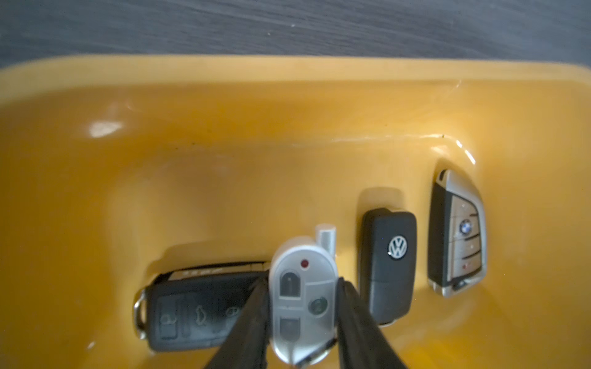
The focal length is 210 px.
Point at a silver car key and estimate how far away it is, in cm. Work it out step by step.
Pixel: (302, 273)
Edges: (269, 296), (335, 293)
Apparent size = √((335 − 269)² + (296 − 293)²) = 66 px
Real size ≈ 2.6 cm
Depth = focal length × real size ÷ apparent size = 210 × 2.6 ÷ 66 = 8.3 cm
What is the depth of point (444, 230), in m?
0.127
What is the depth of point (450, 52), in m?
0.140
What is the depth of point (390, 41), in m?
0.128
